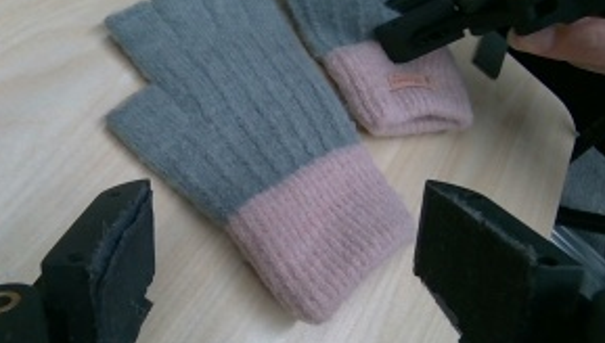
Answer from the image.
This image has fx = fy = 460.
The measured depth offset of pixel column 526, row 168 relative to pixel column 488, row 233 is 21.3 centimeters.
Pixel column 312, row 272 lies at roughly 17.0 centimeters from the camera.
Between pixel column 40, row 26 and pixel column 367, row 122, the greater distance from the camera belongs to pixel column 367, row 122.
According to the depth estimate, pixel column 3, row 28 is 17.4 centimeters from the camera.
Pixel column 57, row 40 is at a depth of 18.3 centimeters.
